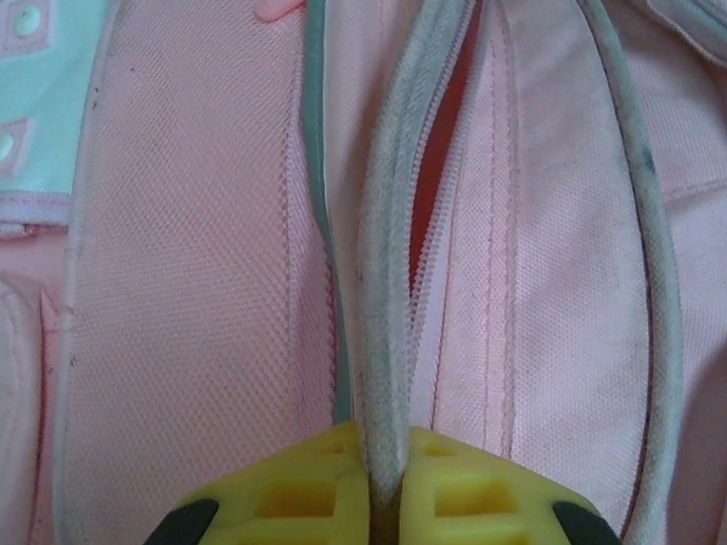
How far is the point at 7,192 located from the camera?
17.6 cm

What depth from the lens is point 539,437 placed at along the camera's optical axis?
0.385ft

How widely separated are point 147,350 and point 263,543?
8.3 centimetres

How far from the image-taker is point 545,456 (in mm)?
117

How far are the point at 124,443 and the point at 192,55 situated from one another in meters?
0.117

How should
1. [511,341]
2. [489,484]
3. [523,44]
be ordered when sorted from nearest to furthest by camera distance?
[489,484] → [511,341] → [523,44]

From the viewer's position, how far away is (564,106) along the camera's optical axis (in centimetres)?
14.2

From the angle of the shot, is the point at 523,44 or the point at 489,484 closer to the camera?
the point at 489,484

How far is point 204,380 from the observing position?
122mm

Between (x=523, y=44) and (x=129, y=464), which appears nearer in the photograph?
(x=129, y=464)

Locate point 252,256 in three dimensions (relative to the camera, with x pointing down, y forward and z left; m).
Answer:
(-0.004, 0.126, 0.029)

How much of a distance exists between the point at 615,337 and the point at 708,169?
71 millimetres

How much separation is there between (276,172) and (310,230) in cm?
2.0

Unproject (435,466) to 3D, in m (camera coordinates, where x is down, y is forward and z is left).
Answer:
(0.030, 0.074, -0.011)

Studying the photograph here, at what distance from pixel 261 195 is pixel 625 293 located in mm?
102

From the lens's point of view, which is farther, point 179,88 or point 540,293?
point 179,88

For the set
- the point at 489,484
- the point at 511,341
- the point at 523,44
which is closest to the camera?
the point at 489,484

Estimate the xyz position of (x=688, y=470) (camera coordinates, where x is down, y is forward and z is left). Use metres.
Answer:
(0.059, 0.141, -0.098)

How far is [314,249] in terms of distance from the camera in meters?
0.122

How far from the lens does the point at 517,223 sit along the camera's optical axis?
13.1 cm

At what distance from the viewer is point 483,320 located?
0.122 metres

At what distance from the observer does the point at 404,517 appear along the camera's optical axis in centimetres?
6.1
